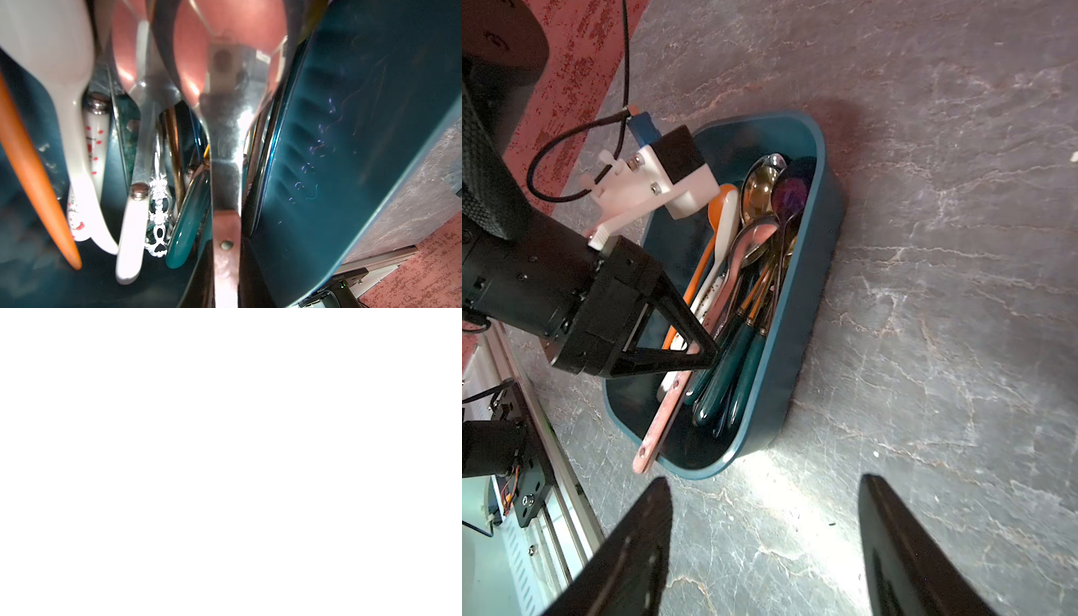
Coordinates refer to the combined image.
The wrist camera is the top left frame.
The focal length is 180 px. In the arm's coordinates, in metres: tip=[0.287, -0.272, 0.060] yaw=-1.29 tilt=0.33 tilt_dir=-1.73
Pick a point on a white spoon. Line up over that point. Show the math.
White spoon: pixel (63, 69)
Spot straight below the gripper: (227, 248)
Gap right in the picture ≈ -0.051 m
Gap up in the picture ≈ 0.080 m
Picture right, in the arm's axes = (cos(yaw), sin(yaw)) = (cos(-1.29), sin(-1.29)) = (0.277, -0.961)
Picture up, in the arm's axes = (-sin(yaw), cos(yaw)) = (0.961, 0.277)
Move = gap right × picture right + gap up × picture up = -0.051 × (0.277, -0.961) + 0.080 × (0.961, 0.277) = (0.063, 0.071) m
Target = tip + move = (0.287, -0.272) + (0.063, 0.071) = (0.350, -0.201) m
Distance to move = √(0.063² + 0.071²) = 0.095 m
Lined up before the move (within 0.02 m)? 0.095 ≥ 0.02, so no
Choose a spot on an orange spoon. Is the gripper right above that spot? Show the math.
Orange spoon: pixel (21, 153)
Spot straight below the gripper: (227, 248)
Gap right in the picture ≈ -0.077 m
Gap up in the picture ≈ 0.052 m
Picture right, in the arm's axes = (cos(yaw), sin(yaw)) = (cos(-1.29), sin(-1.29)) = (0.277, -0.961)
Picture up, in the arm's axes = (-sin(yaw), cos(yaw)) = (0.961, 0.277)
Move = gap right × picture right + gap up × picture up = -0.077 × (0.277, -0.961) + 0.052 × (0.961, 0.277) = (0.029, 0.088) m
Target = tip + move = (0.287, -0.272) + (0.029, 0.088) = (0.316, -0.184) m
Distance to move = √(0.029² + 0.088²) = 0.093 m
Lined up (within 0.02 m)? 0.093 ≥ 0.02, so no
